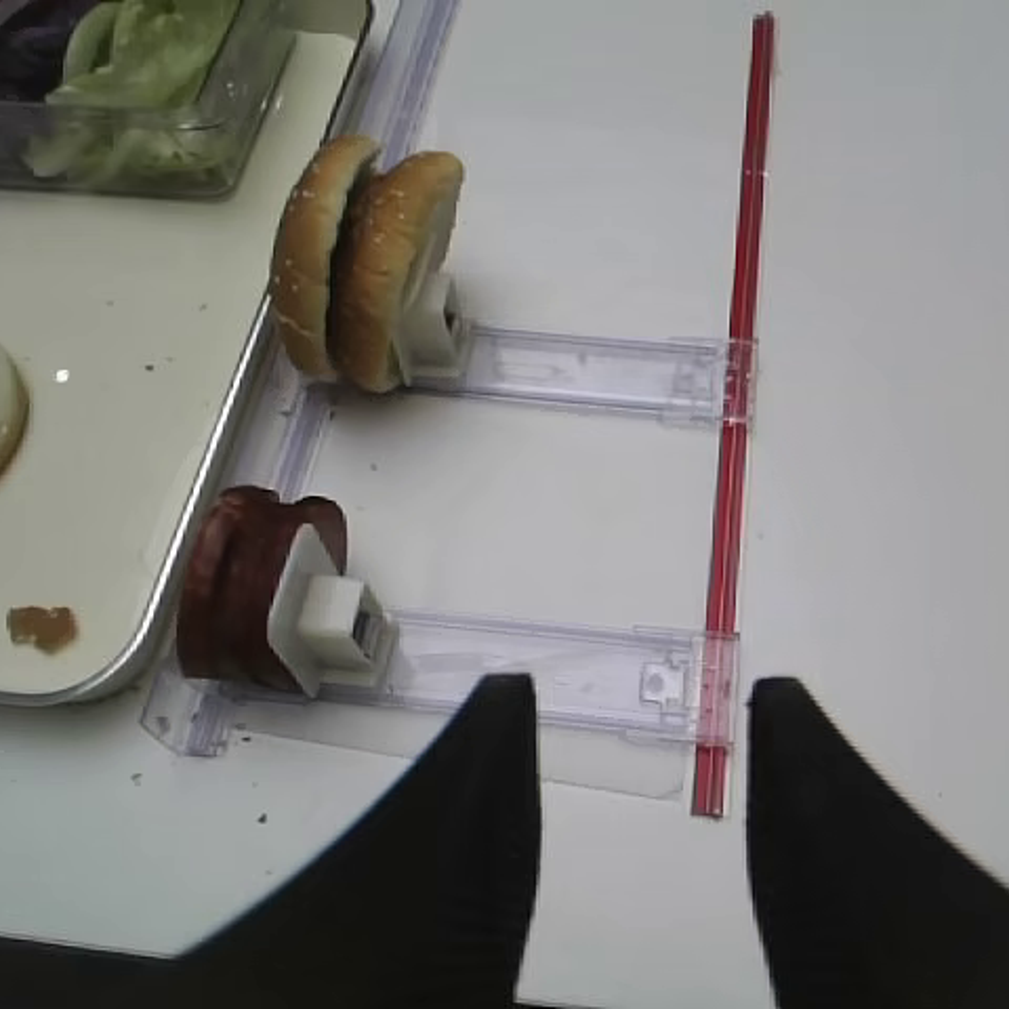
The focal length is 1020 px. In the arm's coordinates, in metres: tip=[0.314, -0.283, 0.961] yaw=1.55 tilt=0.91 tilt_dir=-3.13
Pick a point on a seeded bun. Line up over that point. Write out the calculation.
Seeded bun: pixel (337, 173)
Going straight down, the gripper lands at: (669, 956)
Error right in the image ≈ -0.105 m
Error up in the image ≈ 0.222 m
Image right, in the arm's axes = (cos(yaw), sin(yaw)) = (cos(1.55), sin(1.55)) = (0.021, 1.000)
Image up, in the arm's axes = (-sin(yaw), cos(yaw)) = (-1.000, 0.021)
Move = error right × image right + error up × image up = -0.105 × (0.021, 1.000) + 0.222 × (-1.000, 0.021) = (-0.224, -0.100) m
Goal = tip + move = (0.314, -0.283) + (-0.224, -0.100) = (0.090, -0.383) m
Distance to move = √((-0.224)² + (-0.100)²) = 0.245 m
Lined up before moving (within 0.02 m)? 0.245 ≥ 0.02, so no
